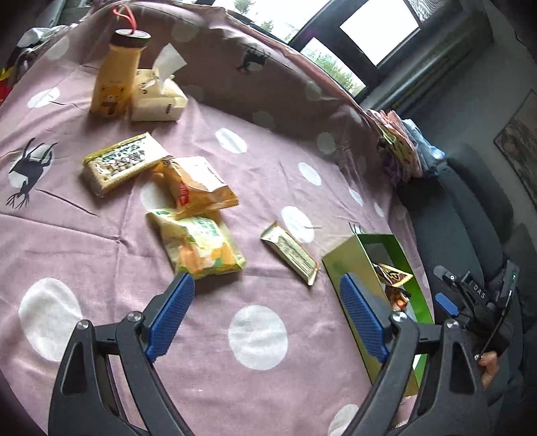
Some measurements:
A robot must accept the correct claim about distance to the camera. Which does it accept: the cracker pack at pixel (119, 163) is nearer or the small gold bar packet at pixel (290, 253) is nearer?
the cracker pack is nearer
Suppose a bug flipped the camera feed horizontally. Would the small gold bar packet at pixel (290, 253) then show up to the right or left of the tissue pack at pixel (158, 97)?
left
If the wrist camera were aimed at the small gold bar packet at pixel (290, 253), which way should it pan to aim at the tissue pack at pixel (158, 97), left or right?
left
